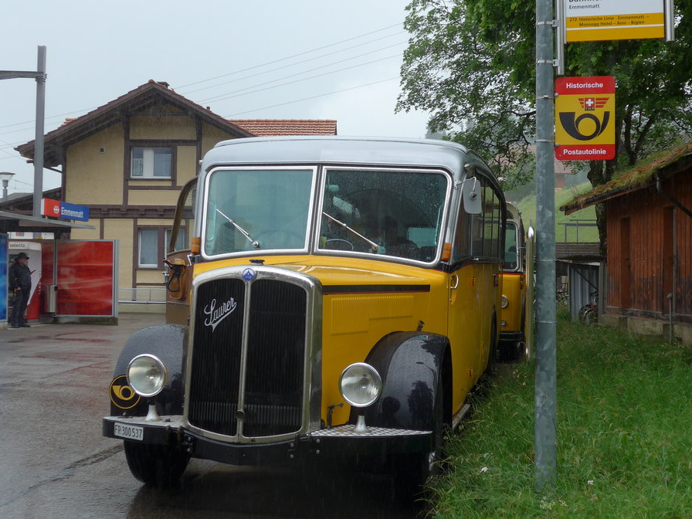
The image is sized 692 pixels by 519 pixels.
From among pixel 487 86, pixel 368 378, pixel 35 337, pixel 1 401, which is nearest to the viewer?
pixel 368 378

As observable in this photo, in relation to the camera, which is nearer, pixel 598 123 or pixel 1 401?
pixel 598 123

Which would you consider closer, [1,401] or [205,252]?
[205,252]

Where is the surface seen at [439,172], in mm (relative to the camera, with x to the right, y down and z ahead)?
(719, -671, 6709)

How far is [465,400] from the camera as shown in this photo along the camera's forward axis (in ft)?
25.1

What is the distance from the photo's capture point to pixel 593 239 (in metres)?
70.3

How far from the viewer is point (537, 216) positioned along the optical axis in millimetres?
5236

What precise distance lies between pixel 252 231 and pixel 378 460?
192 centimetres

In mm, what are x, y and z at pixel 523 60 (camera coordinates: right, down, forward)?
(3049, -3421, 14868)

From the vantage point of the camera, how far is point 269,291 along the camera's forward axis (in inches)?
212

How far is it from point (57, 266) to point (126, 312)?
7306 mm

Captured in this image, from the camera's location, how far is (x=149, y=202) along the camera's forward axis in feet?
103

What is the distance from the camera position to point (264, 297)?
5.39 metres

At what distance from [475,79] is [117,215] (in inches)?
549

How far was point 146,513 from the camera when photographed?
573cm

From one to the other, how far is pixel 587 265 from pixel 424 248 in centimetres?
2127

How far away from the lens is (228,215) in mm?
6649

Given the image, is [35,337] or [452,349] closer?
[452,349]

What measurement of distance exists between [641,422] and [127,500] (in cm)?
393

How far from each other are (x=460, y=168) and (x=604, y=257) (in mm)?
18160

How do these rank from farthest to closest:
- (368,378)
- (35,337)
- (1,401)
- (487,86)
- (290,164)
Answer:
1. (487,86)
2. (35,337)
3. (1,401)
4. (290,164)
5. (368,378)

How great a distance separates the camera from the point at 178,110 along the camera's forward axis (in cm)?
3096

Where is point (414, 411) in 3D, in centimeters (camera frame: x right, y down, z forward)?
(42, 93, 537)
